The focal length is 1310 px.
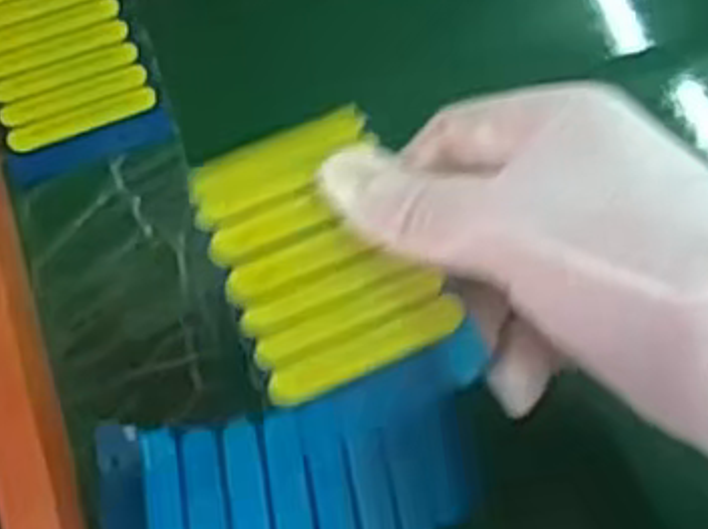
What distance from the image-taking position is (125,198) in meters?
0.44

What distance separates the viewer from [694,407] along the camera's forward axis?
301 mm

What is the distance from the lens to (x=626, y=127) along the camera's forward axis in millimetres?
328

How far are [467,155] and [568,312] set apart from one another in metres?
0.06

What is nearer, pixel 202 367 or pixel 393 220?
pixel 393 220

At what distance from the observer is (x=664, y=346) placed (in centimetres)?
29.5

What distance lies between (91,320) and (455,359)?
135 millimetres

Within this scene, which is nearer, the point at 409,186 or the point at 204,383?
the point at 409,186

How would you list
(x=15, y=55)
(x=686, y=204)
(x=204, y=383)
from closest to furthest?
(x=686, y=204)
(x=204, y=383)
(x=15, y=55)

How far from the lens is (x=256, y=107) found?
0.48 m

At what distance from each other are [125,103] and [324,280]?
0.491 ft

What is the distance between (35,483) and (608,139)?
16.1 cm

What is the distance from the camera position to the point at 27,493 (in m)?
0.32

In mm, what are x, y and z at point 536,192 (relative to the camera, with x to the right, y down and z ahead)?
(44, -17, 313)

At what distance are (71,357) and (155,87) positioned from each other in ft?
0.36

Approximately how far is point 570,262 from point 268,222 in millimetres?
94

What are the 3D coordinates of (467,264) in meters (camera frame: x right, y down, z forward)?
(0.028, 0.000, 0.321)

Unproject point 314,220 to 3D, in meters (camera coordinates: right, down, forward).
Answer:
(-0.011, -0.012, 0.359)

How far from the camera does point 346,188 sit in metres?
0.35

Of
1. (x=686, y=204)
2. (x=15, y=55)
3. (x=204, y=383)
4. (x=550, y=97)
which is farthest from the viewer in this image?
(x=15, y=55)

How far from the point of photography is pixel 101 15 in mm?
491

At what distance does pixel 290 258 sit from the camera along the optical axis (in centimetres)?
35.4

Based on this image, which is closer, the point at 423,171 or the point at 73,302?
the point at 423,171
